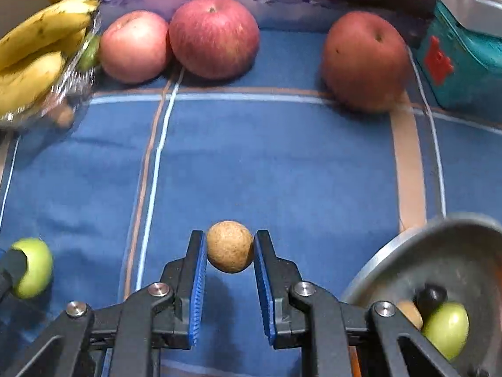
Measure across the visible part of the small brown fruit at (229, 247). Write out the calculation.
Actual size ≈ 2.7 cm
Endpoints: (229, 220), (229, 274)
Size in the image = 274 - 220 = 54 px
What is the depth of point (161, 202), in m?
0.201
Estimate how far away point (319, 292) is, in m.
0.073
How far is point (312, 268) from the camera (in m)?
0.168
